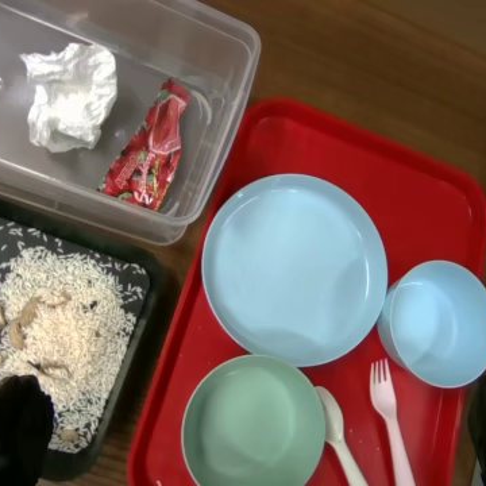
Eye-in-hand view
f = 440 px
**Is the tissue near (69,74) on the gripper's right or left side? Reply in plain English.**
The tissue near (69,74) is positioned to the gripper's left.

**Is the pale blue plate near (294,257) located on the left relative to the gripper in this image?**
no

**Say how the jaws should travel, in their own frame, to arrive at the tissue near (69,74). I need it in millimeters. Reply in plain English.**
Using the gripper's own axes, the move from the fingertips to the tissue near (69,74) is 162 mm to the left, 39 mm up and 321 mm forward.

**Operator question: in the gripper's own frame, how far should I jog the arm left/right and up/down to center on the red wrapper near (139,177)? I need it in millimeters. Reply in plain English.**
To line the gripper up with the red wrapper near (139,177) in its own frame, it should move 113 mm to the left and 51 mm down.

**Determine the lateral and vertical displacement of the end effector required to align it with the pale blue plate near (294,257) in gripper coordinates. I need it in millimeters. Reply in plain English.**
In the gripper's own frame, pointing the fingers straight at the pale blue plate near (294,257) calls for a shift of 33 mm to the right and 132 mm down.

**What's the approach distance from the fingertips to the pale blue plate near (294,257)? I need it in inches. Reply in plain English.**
The approach-axis offset between the TCP and the pale blue plate near (294,257) is 12.5 in.

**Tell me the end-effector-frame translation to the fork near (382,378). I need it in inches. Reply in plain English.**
In the end effector's own frame, reaching the fork near (382,378) takes a move of 4.7 in to the right, 9.3 in down and 10.1 in forward.

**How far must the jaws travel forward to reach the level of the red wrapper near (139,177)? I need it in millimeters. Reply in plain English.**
Moving straight along its axis, the tool tip reaches the level of the red wrapper near (139,177) after 321 mm.

